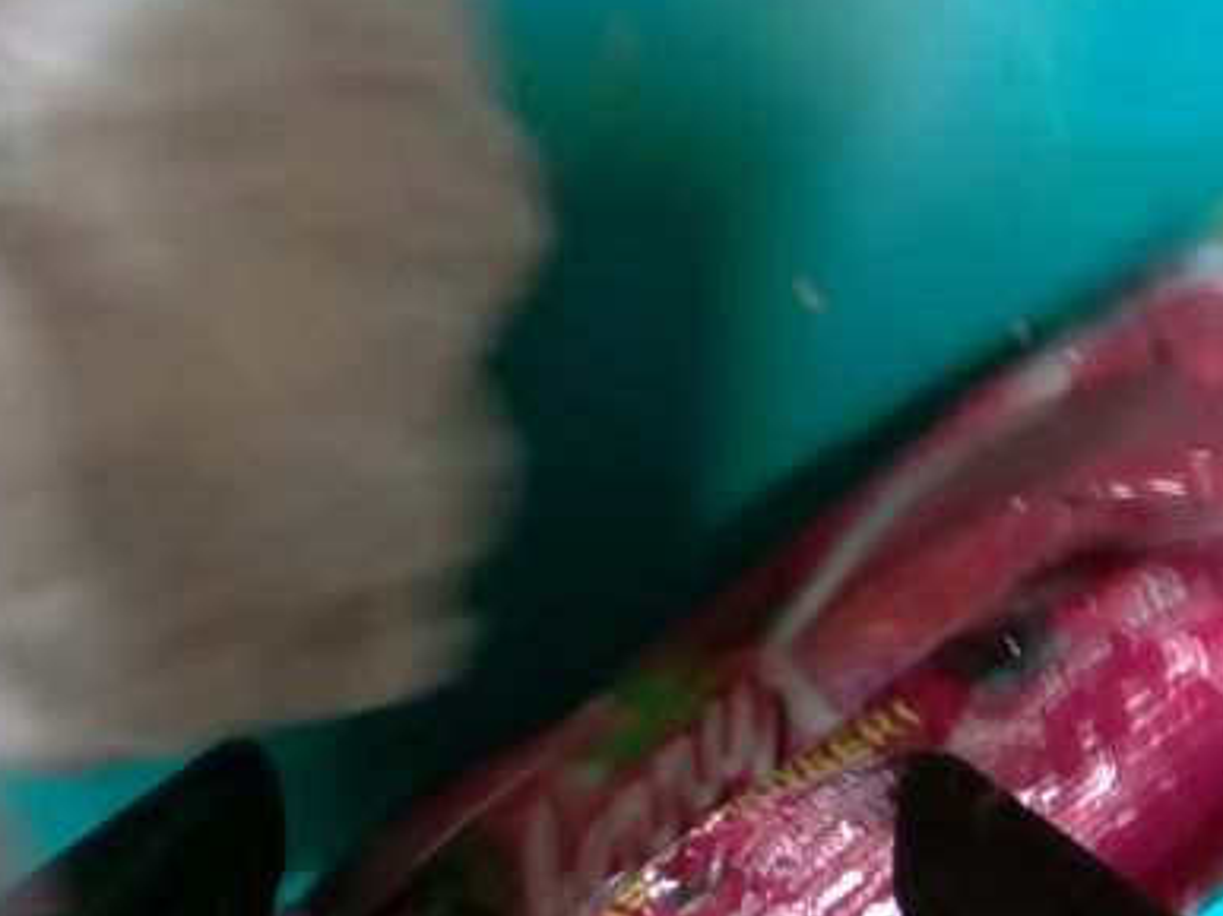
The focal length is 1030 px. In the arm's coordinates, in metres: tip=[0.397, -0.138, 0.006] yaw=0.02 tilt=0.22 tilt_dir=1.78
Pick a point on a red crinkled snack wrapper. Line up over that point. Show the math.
Red crinkled snack wrapper: pixel (1211, 568)
Spot straight below the gripper: (581, 796)
Error right in the image ≈ 0.058 m
Error up in the image ≈ 0.021 m
Image right, in the arm's axes = (cos(yaw), sin(yaw)) = (cos(0.02), sin(0.02)) = (1.000, 0.020)
Image up, in the arm's axes = (-sin(yaw), cos(yaw)) = (-0.020, 1.000)
Move = error right · image right + error up · image up = 0.058 · (1.000, 0.020) + 0.021 · (-0.020, 1.000) = (0.058, 0.022) m
Target = tip + move = (0.397, -0.138) + (0.058, 0.022) = (0.455, -0.116) m
Length of the move = √(0.058² + 0.022²) = 0.062 m
Already lined up (within 0.02 m)? 0.062 ≥ 0.02, so no
